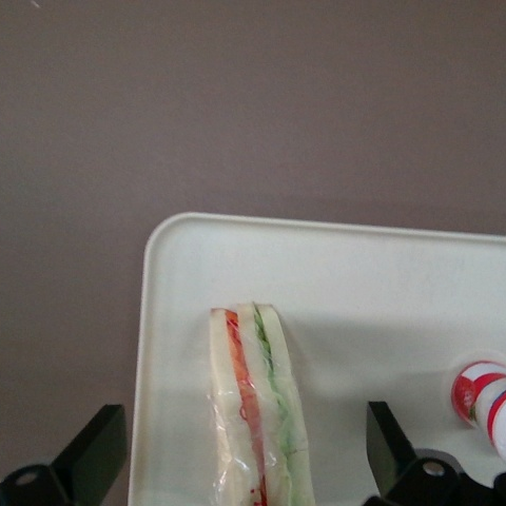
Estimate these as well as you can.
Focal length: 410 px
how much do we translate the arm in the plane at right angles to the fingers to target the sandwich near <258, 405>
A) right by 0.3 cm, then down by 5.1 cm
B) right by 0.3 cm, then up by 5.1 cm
A

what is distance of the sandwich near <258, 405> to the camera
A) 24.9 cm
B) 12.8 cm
A

